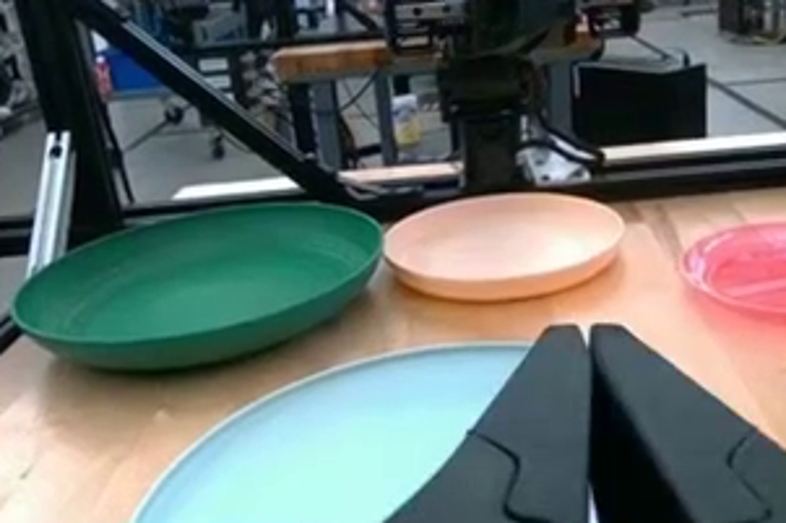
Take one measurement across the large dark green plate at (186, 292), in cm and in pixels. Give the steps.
Actual span ≈ 23.2 cm
Edges: (18, 325), (378, 253)
Apparent span = √((378 − 18)² + (325 − 253)²) = 367 px
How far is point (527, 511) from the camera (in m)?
0.062
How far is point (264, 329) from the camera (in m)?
0.500
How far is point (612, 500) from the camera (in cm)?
9.1
